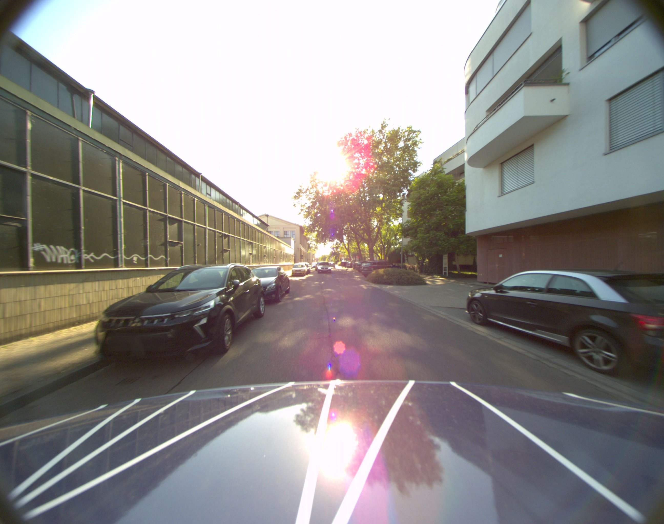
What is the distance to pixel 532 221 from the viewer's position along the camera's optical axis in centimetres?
910

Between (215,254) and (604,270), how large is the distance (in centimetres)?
1628

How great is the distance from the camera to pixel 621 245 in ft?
24.9

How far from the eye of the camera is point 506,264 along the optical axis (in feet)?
41.3

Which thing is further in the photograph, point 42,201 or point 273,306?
point 273,306

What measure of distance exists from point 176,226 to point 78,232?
147 inches

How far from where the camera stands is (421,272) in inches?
977

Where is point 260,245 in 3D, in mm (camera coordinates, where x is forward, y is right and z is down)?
(21726, -6751, -1773)

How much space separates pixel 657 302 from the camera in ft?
10.2

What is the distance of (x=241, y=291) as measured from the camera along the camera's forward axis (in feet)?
18.0

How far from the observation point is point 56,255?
4951 millimetres

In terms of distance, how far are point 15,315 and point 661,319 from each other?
9.81 metres

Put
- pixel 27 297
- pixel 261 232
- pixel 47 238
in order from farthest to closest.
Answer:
pixel 261 232 → pixel 47 238 → pixel 27 297

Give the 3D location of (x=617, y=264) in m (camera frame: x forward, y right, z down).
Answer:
(7.67, 9.36, -0.02)

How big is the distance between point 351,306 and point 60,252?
7881 millimetres

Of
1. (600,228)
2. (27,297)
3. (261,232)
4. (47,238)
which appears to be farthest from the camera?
(261,232)

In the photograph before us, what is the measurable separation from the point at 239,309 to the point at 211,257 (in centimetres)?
814

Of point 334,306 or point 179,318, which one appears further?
point 334,306

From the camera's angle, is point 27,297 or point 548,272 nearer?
point 27,297

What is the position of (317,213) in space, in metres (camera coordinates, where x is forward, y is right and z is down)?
(31.22, -2.07, -6.83)

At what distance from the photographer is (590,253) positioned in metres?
8.48

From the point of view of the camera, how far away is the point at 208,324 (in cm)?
356

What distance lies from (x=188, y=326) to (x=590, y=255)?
12627 mm
